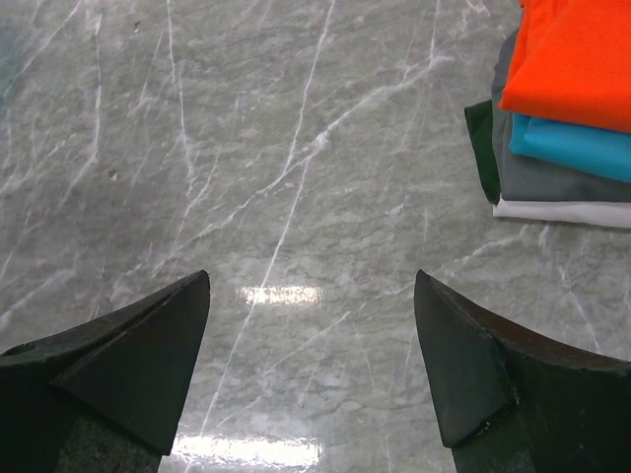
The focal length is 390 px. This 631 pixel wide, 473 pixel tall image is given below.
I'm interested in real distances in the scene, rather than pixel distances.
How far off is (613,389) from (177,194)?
403 millimetres

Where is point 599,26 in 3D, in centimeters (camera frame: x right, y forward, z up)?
(16.9, 23.5, 12.8)

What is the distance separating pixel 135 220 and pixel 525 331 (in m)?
0.40

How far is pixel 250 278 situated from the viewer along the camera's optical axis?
36.0 centimetres

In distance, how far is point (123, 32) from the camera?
0.47 m

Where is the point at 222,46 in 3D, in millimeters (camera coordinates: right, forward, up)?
(-115, 437, 213)

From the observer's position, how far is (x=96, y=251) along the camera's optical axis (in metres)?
0.40

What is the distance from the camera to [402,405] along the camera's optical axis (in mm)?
307

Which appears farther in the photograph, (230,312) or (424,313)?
(230,312)

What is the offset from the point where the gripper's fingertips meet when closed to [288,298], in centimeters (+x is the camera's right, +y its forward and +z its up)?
(-2.6, 19.9, -3.9)

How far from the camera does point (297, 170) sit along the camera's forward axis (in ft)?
1.24

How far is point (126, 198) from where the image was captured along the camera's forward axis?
411 mm

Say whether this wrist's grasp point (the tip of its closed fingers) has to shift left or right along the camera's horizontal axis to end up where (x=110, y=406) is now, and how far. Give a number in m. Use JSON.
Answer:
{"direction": "left", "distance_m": 0.040}

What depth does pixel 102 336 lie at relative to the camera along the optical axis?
0.08 meters

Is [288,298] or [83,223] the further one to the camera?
[83,223]

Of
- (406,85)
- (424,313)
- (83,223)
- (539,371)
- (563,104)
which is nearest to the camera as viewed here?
(539,371)

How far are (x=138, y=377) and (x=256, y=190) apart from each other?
0.981ft

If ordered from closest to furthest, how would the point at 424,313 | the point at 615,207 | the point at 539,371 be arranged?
1. the point at 539,371
2. the point at 424,313
3. the point at 615,207

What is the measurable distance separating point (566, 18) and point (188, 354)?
29.2 centimetres

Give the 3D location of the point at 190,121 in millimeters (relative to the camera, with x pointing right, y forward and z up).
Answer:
(-144, 419, 123)

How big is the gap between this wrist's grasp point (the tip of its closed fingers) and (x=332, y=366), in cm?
19.9

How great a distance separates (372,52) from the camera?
1.296 ft

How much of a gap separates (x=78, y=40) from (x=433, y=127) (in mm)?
457

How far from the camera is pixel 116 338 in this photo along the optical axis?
85 mm

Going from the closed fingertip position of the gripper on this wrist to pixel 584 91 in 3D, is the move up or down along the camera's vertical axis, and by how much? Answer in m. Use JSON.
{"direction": "up", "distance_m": 0.104}

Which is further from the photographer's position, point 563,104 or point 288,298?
point 288,298

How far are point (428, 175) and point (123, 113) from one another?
347 mm
